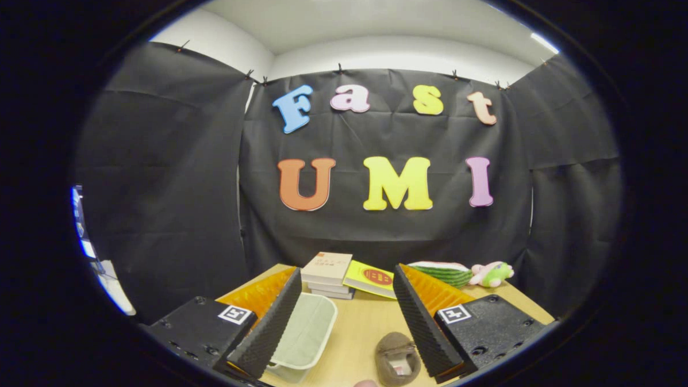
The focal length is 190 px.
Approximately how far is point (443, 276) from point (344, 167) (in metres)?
0.748

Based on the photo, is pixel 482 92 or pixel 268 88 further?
pixel 268 88

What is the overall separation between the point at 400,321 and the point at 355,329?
0.479 ft

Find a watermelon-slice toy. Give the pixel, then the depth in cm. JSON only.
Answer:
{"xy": [442, 272], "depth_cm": 58.0}

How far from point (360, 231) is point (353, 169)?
369 mm

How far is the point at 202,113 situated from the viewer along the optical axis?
2.487 ft

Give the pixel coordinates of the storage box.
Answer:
(304, 337)

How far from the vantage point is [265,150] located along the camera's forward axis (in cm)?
107.0

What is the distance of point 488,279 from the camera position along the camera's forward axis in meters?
0.507

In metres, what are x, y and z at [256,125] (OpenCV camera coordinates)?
(-0.577, -0.512, 1.067)

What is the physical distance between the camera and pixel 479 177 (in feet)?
2.738

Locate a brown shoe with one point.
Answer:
(398, 360)

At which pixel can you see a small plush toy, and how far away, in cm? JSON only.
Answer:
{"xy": [492, 274], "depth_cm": 50.3}

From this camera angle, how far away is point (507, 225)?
0.790 m

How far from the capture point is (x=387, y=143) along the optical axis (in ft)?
3.064

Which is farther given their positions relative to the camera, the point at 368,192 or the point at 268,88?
the point at 268,88

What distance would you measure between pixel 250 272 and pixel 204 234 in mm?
473

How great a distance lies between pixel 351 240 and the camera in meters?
0.958

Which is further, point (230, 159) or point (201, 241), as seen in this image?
point (230, 159)

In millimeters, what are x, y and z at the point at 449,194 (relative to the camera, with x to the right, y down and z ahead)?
(547, 4, 870)

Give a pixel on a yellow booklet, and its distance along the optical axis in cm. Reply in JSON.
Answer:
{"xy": [373, 278], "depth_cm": 64.6}

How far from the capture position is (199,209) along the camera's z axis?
2.606 feet
